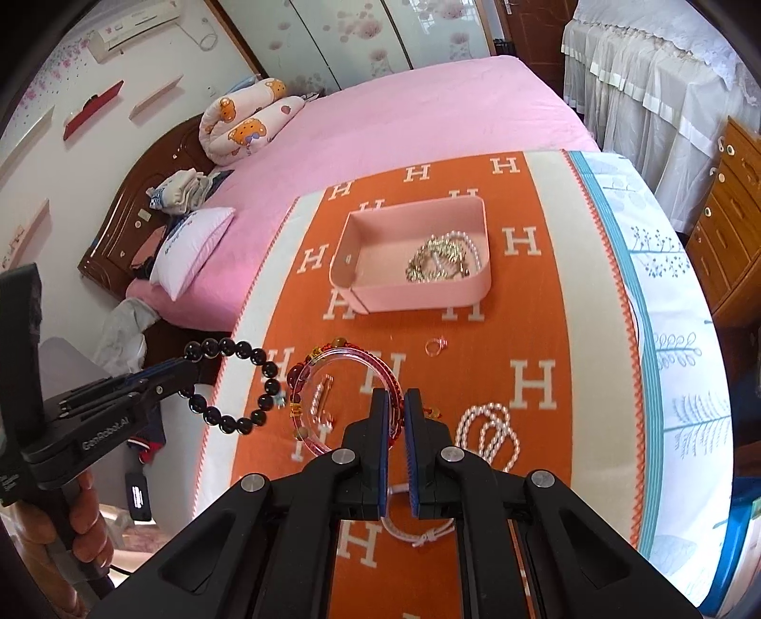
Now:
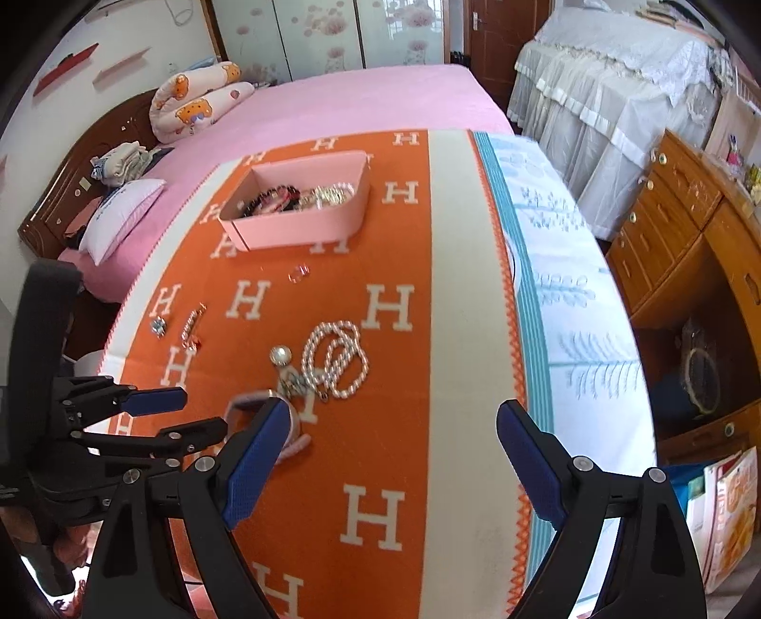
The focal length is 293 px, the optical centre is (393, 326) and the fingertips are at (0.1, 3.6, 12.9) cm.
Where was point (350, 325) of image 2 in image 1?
[500, 407]
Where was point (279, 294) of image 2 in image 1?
[417, 370]
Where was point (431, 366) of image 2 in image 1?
[573, 443]
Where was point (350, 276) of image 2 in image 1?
[491, 350]
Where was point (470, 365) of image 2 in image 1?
[605, 440]
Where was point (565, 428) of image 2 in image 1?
[669, 489]
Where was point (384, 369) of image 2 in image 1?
[533, 450]
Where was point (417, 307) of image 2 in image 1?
[560, 384]
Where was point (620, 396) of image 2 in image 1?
[713, 451]
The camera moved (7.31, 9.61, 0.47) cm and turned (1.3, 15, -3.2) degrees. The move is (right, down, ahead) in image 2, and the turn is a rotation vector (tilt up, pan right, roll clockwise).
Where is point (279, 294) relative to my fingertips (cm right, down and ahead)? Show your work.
Same point in image 1: (417, 370)
Lens distortion: small
With the camera's turn undone = (417, 370) rotated by (-1.3, -15, 3.2) degrees = (337, 377)
Parallax in y = 377 − 294 = 83 px
Pixels from centre = 377 − 326 = 51 px
Depth = (focal length × move down − pixels from centre × move ahead) ÷ parallax = (293 × 9.61 − 51 × 0.47) ÷ 83 = (2815.73 − 23.97) ÷ 83 = 2791.76 ÷ 83 = 33.6 cm
Right of the camera ≈ -13.9 cm
Down from the camera ≈ -3.9 cm
Offset = (right, down, depth) − fingertips = (-13.9, -3.9, 33.6) − (0.1, 3.6, 12.9) = (-14.0, -7.5, 20.7) cm
Between the fingers? no
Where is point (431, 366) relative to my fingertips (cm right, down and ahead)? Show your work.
Same point in image 1: (573, 443)
Lens distortion: too large to triangulate
Depth ≈ 26.9 cm
Right of the camera = (x − centre x) × depth ÷ focal length = (431 − 393) × 26.9 ÷ 293 = 3.5 cm
Down from the camera = (y − centre y) × depth ÷ focal length = (366 − 326) × 26.9 ÷ 293 = 3.7 cm
Offset = (right, down, depth) − fingertips = (3.5, 3.7, 26.9) − (0.1, 3.6, 12.9) = (3.4, 0.1, 14.0) cm
Between the fingers? no
